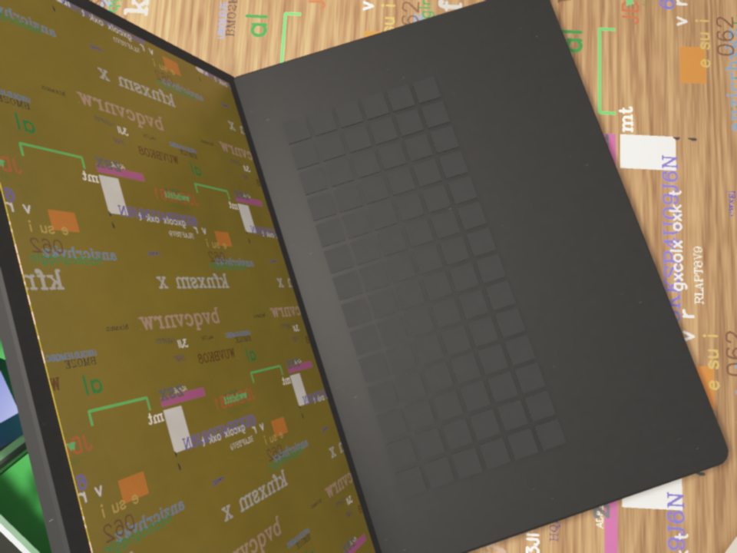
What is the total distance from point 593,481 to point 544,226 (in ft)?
0.555

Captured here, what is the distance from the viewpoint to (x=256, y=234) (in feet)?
1.290

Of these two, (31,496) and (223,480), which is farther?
(31,496)

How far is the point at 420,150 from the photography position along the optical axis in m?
0.433

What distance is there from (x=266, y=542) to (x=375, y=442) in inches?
4.77

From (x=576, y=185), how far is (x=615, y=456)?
181 millimetres

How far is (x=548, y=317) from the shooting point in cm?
41.7

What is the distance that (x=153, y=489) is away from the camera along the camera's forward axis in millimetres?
249

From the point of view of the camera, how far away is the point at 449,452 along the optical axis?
1.327 ft

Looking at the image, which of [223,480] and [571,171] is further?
[571,171]

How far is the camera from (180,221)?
0.327 meters

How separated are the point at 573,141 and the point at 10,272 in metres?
0.354

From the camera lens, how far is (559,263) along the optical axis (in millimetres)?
422

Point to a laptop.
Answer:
(327, 291)

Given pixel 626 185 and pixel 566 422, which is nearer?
pixel 566 422

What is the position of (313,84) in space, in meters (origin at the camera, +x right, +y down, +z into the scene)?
(-0.039, -0.135, 0.441)

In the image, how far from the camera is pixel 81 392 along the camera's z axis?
0.769ft

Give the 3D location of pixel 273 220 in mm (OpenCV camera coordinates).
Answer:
(-64, -38, 421)
